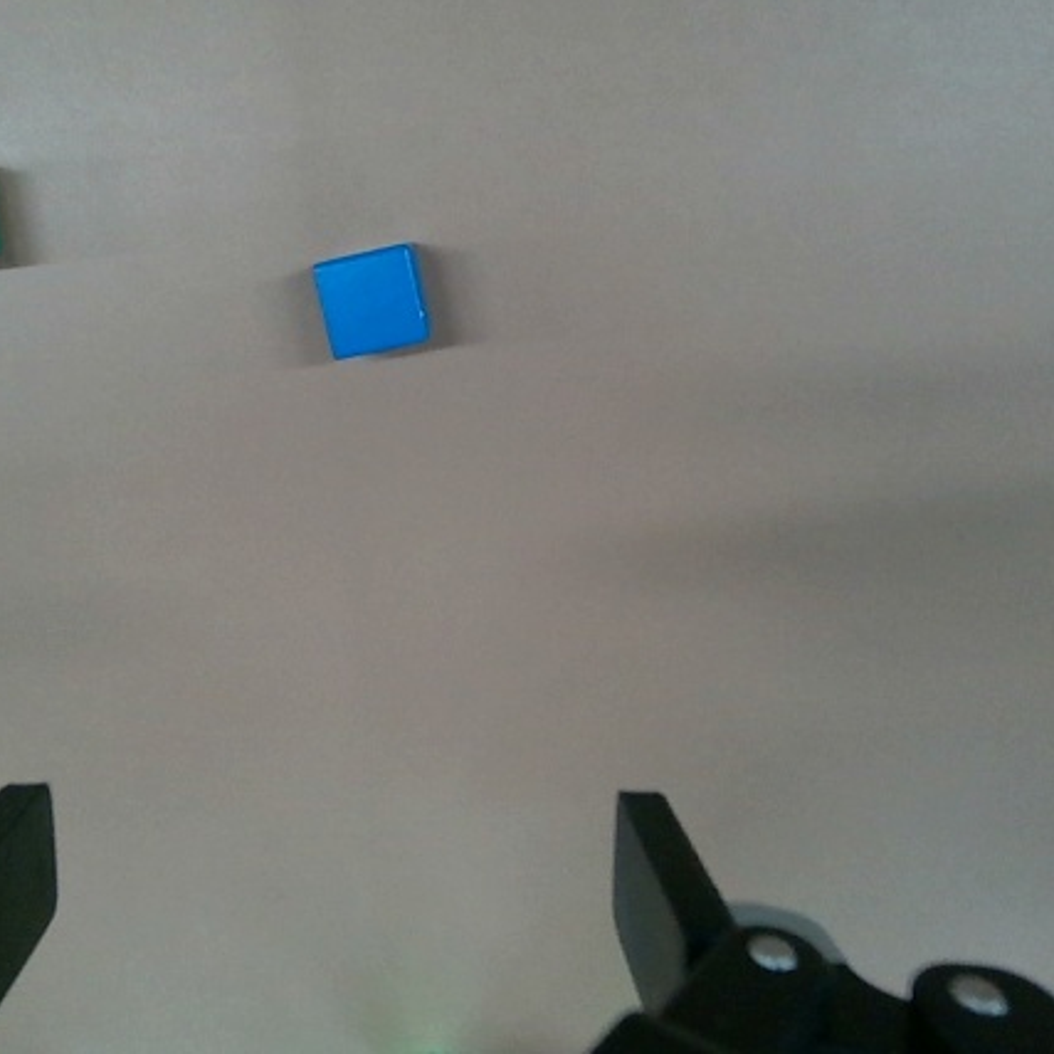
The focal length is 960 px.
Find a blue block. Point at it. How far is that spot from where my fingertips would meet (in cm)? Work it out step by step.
Where the fingertips would meet: at (345, 813), depth ≈ 16.4 cm
Blue block: at (371, 290), depth ≈ 48.1 cm
Forward = object depth - fingertip depth = 48.1 - 16.4 = 31.7 cm
Right of the fingertips ≈ -0.8 cm
Down from the fingertips ≈ -14.8 cm
Straight-line distance = √(forward² + right² + down²) = √(31.7² + (-0.8)² + (-14.8)²) = 35.0 cm
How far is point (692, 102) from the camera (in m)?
0.492
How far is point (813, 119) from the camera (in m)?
0.490
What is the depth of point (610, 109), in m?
0.495
